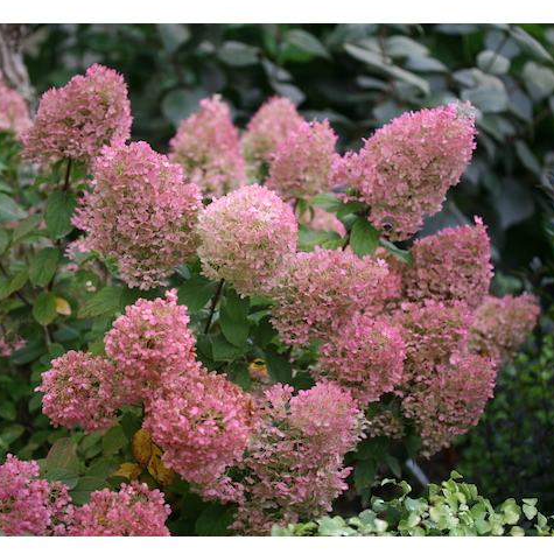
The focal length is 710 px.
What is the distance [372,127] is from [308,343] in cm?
193

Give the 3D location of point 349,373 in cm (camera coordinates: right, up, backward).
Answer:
(12, -16, -120)

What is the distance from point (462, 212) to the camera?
305 cm

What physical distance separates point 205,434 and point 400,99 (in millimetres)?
2170

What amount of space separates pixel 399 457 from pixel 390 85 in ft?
5.92

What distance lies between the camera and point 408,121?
4.10 ft

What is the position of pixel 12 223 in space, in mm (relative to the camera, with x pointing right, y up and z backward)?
(-710, 144, -1887)

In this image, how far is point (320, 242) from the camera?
4.69 feet

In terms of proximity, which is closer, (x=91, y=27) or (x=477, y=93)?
(x=477, y=93)

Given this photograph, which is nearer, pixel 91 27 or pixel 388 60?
pixel 388 60

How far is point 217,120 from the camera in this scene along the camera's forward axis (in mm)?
1797

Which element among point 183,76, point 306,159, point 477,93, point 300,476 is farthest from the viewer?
point 183,76

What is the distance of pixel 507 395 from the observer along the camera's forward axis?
6.32 ft

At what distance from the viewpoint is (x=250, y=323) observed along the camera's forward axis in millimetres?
1293

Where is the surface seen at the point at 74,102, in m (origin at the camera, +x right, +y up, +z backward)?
(-0.37, 0.32, -1.27)

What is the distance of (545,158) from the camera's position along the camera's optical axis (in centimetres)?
316

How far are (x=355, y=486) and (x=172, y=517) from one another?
0.36 m

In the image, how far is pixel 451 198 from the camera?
2.98 m

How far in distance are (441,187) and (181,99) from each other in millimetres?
1924

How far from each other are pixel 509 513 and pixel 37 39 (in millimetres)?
3496

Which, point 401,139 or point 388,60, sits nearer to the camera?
point 401,139

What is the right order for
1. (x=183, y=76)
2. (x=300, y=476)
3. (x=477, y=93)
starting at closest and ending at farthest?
1. (x=300, y=476)
2. (x=477, y=93)
3. (x=183, y=76)

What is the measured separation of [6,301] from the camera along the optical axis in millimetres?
1730
